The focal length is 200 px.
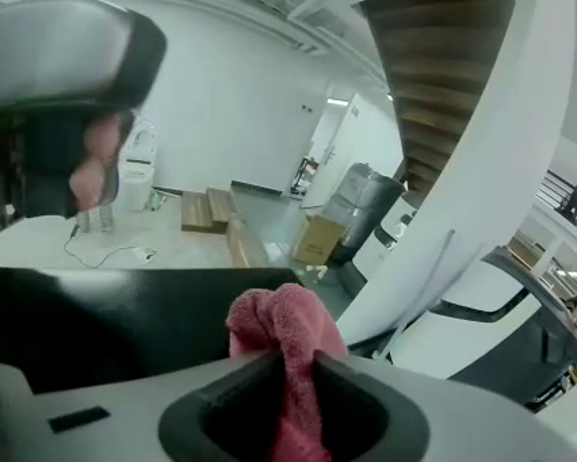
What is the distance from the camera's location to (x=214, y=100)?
248.1 cm

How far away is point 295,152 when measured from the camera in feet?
11.118

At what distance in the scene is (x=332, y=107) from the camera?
10.183 feet

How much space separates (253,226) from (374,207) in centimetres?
140.3

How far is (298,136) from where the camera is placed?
3240mm

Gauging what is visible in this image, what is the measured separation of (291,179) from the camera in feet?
12.011

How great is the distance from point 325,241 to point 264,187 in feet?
6.333

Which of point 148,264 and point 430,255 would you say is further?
point 148,264

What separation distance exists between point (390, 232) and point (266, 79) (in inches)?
103.59

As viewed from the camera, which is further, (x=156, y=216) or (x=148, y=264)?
(x=156, y=216)

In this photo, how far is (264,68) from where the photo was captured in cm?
247.7

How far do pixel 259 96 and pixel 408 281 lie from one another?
2974 millimetres

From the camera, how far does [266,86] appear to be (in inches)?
103.48

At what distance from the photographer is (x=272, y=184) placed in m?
3.564

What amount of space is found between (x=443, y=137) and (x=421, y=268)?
176.9 cm

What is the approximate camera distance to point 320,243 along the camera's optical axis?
6.578ft

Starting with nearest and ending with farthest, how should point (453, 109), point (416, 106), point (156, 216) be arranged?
point (453, 109) < point (416, 106) < point (156, 216)

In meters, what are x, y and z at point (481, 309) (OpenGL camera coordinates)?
(0.890, -0.341, -0.679)

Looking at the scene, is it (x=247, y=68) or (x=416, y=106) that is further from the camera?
(x=247, y=68)

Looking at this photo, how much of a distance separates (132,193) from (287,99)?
2.473 m

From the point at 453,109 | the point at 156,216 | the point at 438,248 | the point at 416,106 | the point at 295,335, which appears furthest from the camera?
the point at 156,216

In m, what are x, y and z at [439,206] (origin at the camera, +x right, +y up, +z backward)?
(0.634, 0.115, -0.746)

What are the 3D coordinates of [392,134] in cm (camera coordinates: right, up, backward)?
(201.8, 193.8, -363.4)
